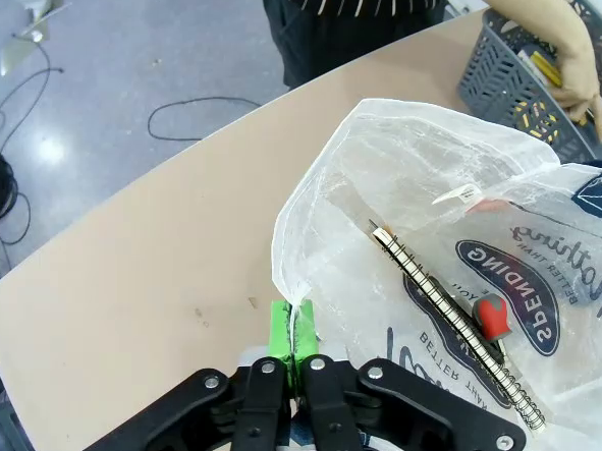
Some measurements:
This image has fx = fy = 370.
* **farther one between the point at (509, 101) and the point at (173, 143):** The point at (173, 143)
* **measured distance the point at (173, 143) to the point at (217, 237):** 116.5 cm
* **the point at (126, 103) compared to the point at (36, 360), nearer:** The point at (36, 360)
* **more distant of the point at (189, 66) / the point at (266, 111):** The point at (189, 66)
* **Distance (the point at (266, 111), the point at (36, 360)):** 42.4 cm
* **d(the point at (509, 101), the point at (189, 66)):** 147.1 cm
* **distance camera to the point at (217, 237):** 38.6 cm
